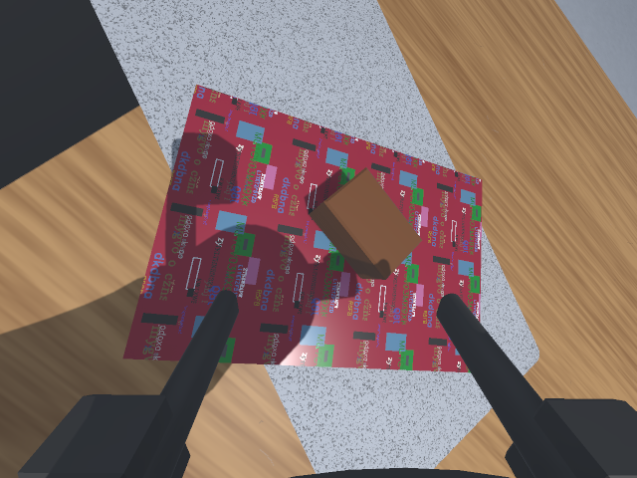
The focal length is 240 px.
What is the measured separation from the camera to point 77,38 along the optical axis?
40.2 centimetres

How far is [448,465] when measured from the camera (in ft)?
0.659

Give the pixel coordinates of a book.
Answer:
[288, 259]

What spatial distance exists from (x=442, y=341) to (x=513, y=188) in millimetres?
204

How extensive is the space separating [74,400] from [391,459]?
0.217 metres

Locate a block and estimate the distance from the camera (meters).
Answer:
(366, 227), 0.136 meters

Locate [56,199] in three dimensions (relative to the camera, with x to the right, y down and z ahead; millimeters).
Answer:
(-159, -24, 145)

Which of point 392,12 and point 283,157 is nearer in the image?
point 283,157

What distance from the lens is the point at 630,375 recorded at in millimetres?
290

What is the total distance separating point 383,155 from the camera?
18.7 centimetres

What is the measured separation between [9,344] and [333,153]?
22.0 centimetres

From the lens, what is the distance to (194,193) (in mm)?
142

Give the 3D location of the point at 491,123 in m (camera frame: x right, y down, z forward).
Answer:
(0.197, -0.131, 0.274)

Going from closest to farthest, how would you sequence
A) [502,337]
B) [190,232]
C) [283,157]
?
[190,232]
[283,157]
[502,337]

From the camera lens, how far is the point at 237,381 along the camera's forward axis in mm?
162

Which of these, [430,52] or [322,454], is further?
[430,52]

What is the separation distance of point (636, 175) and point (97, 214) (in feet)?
2.134

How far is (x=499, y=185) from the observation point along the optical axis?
264mm

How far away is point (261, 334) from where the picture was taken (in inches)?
5.63
